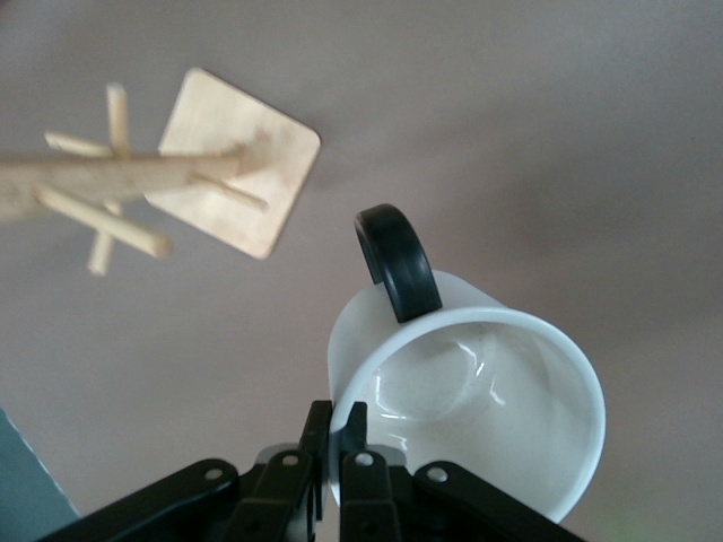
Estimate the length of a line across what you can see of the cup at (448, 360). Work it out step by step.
Physical span ≈ 10.1 cm
Endpoints: (329, 348), (595, 376)
Apparent span = √((595 − 329)² + (376 − 348)²) = 267 px
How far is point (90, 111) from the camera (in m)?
0.497
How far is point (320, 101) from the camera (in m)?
0.481
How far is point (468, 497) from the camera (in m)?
0.102
